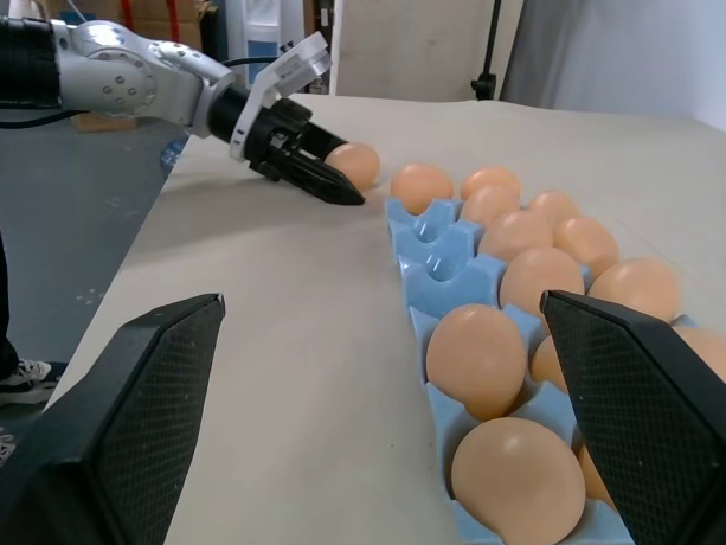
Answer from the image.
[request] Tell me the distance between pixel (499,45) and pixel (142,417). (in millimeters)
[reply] about 1238 mm
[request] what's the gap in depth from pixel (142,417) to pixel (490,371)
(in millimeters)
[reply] about 130 mm
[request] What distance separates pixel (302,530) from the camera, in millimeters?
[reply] about 167 mm
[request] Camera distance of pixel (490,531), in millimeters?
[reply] about 157 mm
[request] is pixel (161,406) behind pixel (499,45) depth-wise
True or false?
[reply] false
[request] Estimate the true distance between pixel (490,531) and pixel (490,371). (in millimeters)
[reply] about 61 mm
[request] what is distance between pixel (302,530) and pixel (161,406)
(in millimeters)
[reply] about 121 mm
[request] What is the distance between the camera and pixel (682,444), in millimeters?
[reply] about 62 mm
